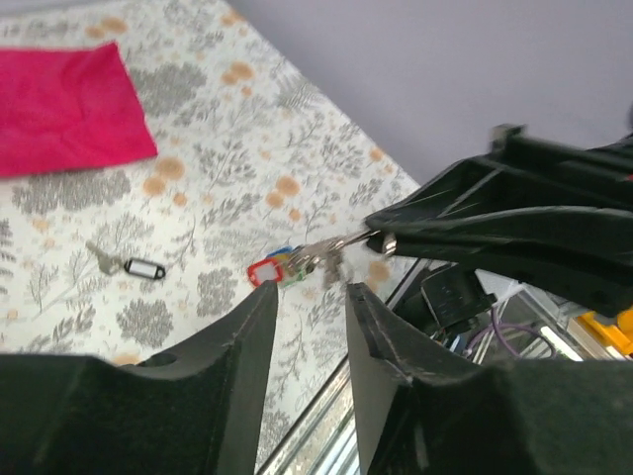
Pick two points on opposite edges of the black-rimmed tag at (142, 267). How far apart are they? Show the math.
Real size ≈ 4.9 cm
Endpoints: (124, 264), (165, 273)
Size in the image = √((165 - 124)² + (273 - 264)²) = 42 px
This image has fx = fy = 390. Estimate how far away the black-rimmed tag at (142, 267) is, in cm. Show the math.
Distance from the camera = focal length × real size / size in the image = 390 × 4.9 / 42 = 45.5 cm
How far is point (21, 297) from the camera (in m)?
0.407
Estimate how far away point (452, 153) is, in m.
0.757
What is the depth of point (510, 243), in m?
0.186
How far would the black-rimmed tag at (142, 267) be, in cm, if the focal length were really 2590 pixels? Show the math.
Distance from the camera = focal length × real size / size in the image = 2590 × 4.9 / 42 = 302.2 cm
